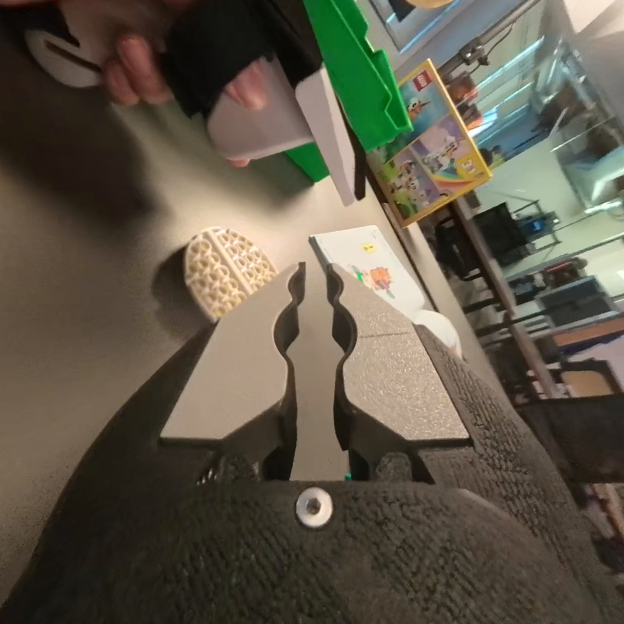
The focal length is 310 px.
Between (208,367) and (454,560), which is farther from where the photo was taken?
(208,367)

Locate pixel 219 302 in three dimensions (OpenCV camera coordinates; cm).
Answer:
(-4.5, -0.5, 15.0)

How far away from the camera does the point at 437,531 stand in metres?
0.049

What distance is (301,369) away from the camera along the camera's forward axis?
7.51 inches

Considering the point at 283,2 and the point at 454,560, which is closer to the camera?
the point at 454,560

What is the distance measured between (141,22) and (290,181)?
16.3 centimetres

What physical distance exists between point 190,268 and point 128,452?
0.318 feet

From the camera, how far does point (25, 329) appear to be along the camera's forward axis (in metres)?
0.101

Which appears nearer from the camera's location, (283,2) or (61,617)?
(61,617)

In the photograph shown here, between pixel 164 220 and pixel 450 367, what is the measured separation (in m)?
0.147

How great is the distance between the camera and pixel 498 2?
11.656ft

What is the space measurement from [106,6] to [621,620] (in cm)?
21.7

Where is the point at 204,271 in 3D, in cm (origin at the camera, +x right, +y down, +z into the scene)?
(-5.2, -2.1, 15.0)

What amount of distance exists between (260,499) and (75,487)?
0.036 m

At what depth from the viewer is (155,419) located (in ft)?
0.231

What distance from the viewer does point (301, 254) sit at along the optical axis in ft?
0.789

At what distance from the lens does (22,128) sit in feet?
0.392

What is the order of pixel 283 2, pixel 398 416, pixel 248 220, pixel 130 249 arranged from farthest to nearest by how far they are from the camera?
1. pixel 248 220
2. pixel 130 249
3. pixel 283 2
4. pixel 398 416

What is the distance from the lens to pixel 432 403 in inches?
2.85

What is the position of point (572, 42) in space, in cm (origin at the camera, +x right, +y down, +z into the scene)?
(311.8, -324.3, 343.8)

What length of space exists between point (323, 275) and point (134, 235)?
0.145 meters

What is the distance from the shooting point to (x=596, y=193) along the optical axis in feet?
15.661

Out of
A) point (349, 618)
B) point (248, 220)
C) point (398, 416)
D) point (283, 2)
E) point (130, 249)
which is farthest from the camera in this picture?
point (248, 220)
